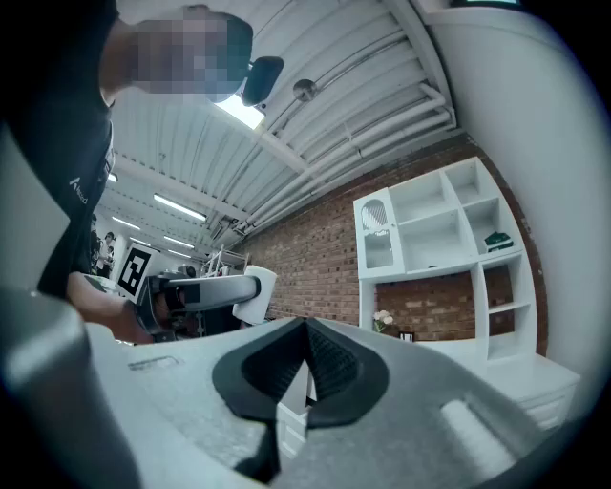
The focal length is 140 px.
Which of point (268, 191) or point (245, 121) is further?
point (268, 191)

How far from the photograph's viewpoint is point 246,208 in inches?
140.55

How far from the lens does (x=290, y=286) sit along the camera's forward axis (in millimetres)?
2116

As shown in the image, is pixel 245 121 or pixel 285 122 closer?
pixel 245 121

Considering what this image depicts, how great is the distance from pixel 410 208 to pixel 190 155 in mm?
3540

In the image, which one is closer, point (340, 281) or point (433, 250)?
point (433, 250)

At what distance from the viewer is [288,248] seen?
97.93 inches

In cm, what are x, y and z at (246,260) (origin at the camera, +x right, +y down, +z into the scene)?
(-143.2, 47.5, 344.1)

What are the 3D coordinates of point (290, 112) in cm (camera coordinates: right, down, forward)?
(-17.1, -167.0, 148.7)

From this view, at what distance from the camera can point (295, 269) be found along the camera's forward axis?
2171 mm

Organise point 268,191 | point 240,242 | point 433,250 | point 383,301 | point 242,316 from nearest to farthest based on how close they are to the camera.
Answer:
point 242,316 < point 433,250 < point 383,301 < point 268,191 < point 240,242

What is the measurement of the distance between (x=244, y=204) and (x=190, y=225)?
2998 mm

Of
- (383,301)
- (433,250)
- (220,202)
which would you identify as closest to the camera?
(433,250)

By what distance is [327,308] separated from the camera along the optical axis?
1537 mm

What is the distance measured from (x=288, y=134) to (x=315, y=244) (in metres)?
1.66

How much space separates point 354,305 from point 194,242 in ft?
21.23

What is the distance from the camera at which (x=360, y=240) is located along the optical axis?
112.8 centimetres

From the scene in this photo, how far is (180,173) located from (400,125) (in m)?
4.05

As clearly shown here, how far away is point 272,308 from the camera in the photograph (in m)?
2.22

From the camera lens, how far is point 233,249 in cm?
490.0

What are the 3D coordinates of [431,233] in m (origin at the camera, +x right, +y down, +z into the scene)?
(1.045, -0.064, 0.945)

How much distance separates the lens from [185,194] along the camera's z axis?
2.78 metres

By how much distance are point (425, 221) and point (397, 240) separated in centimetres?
25.9
